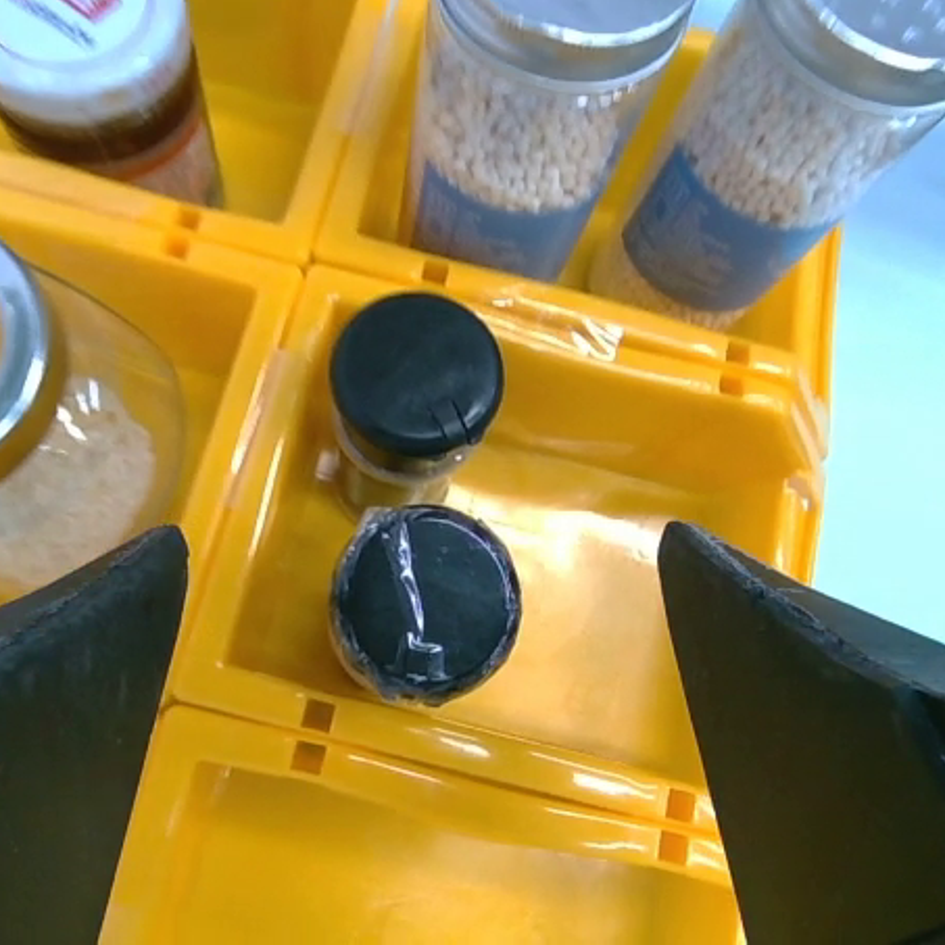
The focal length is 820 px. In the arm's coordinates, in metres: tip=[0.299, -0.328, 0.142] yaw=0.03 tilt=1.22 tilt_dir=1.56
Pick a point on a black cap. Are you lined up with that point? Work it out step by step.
Black cap: pixel (416, 361)
Where the gripper would land if lowered straight down: (410, 573)
Error right in the picture: about 0.001 m
Error up in the picture: about 0.050 m
Picture right, in the arm's axes = (cos(yaw), sin(yaw)) = (cos(0.03), sin(0.03)) = (1.000, 0.030)
Picture up, in the arm's axes = (-sin(yaw), cos(yaw)) = (-0.030, 1.000)
Move = error right * picture right + error up * picture up = 0.001 * (1.000, 0.030) + 0.050 * (-0.030, 1.000) = (-0.001, 0.050) m
Goal = tip + move = (0.299, -0.328) + (-0.001, 0.050) = (0.298, -0.278) m
Length of the move = sqrt((-0.001)^2 + 0.050^2) = 0.050 m
Lined up (within 0.02 m)? 0.050 >= 0.02, so no
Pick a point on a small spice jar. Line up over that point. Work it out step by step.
Small spice jar: pixel (74, 32)
Where the gripper would land if lowered straight down: (410, 573)
Error right in the picture: about -0.091 m
Error up in the picture: about 0.146 m
Picture right, in the arm's axes = (cos(yaw), sin(yaw)) = (cos(0.03), sin(0.03)) = (1.000, 0.030)
Picture up, in the arm's axes = (-sin(yaw), cos(yaw)) = (-0.030, 1.000)
Move = error right * picture right + error up * picture up = -0.091 * (1.000, 0.030) + 0.146 * (-0.030, 1.000) = (-0.095, 0.143) m
Goal = tip + move = (0.299, -0.328) + (-0.095, 0.143) = (0.204, -0.185) m
Length of the move = sqrt((-0.095)^2 + 0.143^2) = 0.172 m
Lined up to begin with (within 0.02 m)? 0.172 >= 0.02, so no
